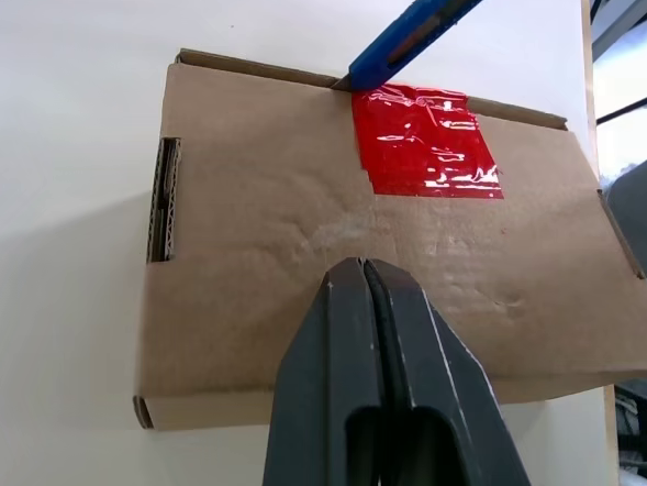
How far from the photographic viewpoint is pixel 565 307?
11.3 centimetres

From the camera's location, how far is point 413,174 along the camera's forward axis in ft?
0.410

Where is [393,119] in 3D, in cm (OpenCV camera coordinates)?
(2.2, -3.8, 13.3)

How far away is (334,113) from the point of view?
0.129 m

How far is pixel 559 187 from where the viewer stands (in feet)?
0.452

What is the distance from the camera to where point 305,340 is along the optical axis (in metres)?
0.071

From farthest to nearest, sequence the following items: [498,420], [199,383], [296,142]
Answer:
1. [296,142]
2. [199,383]
3. [498,420]

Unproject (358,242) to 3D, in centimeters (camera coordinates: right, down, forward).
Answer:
(0.9, 0.0, 10.9)

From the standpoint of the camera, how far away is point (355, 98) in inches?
5.25

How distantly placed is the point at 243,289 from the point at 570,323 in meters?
0.084

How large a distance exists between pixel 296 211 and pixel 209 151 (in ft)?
0.090

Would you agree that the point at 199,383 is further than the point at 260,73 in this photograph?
No

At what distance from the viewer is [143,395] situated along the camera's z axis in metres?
0.080

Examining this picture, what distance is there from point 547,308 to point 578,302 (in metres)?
0.011

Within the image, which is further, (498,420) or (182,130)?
(182,130)

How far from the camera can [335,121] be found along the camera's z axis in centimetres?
12.7

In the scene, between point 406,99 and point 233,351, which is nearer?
point 233,351

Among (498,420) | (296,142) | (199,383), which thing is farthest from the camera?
(296,142)

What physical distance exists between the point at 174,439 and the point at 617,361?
0.117 meters

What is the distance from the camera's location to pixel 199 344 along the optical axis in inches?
3.43

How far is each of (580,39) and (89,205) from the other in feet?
0.962

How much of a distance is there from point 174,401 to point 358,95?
0.329 ft

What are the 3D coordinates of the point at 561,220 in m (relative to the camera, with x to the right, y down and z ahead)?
(0.073, -0.007, 0.130)
